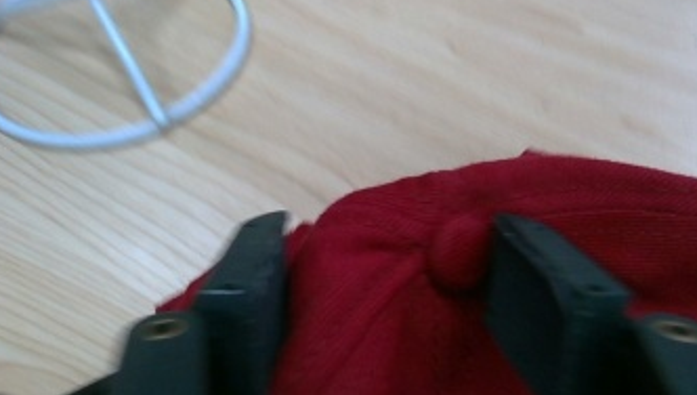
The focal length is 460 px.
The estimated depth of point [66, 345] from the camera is 15.8 cm.
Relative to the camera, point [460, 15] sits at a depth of 25.2 cm.
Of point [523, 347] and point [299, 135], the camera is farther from point [299, 135].
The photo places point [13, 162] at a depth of 19.7 cm.
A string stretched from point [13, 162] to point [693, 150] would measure 30.3 cm.
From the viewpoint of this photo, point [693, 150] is 20.8 cm away.
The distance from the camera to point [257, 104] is 21.7 cm.
